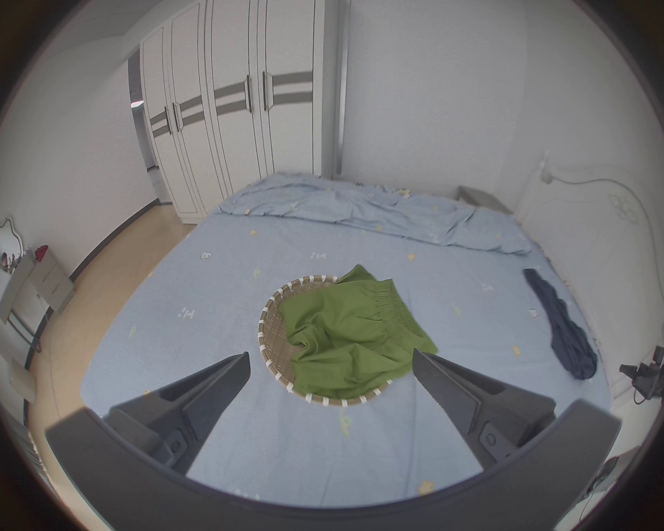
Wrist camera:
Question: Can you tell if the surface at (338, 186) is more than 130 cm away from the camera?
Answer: No.

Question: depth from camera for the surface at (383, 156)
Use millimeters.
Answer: 1382 mm from the camera.

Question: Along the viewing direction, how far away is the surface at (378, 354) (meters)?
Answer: It's about 0.277 m away.

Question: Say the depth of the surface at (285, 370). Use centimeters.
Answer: Its depth is about 27.3 cm.

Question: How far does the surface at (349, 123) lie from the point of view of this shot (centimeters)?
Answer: Maybe 124.4 cm.

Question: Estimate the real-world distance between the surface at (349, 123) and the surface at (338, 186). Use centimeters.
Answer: Looks like 81.3 cm.

